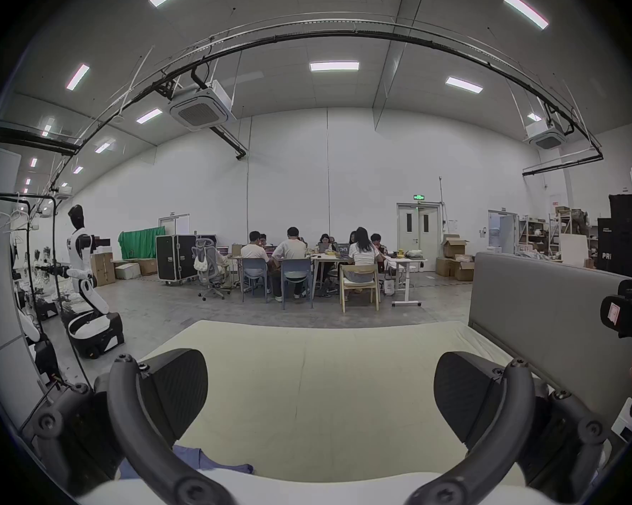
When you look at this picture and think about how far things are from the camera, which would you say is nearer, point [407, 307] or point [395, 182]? Point [407, 307].
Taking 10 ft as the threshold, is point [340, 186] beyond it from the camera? Yes.
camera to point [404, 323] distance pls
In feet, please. 7.7 ft.
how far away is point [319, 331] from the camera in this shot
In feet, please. 4.2 ft.
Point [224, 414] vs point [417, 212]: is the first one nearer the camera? Yes.
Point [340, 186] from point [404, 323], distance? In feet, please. 15.1 ft.
